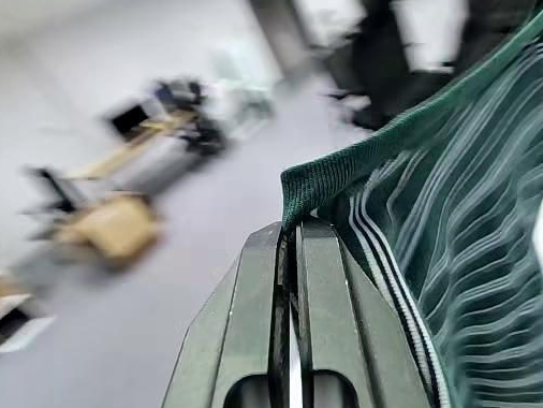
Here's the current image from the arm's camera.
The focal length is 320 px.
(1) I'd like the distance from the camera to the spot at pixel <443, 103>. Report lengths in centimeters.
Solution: roughly 13.4 centimeters
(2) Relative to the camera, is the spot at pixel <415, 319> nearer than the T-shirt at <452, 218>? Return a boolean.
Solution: true
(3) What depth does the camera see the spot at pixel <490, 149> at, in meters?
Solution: roughly 0.175 meters
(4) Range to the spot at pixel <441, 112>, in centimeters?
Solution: roughly 13.5 centimeters
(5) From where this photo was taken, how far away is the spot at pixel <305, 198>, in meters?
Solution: roughly 0.092 meters
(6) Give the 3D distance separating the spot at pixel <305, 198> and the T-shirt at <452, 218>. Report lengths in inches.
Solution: roughly 4.5 inches
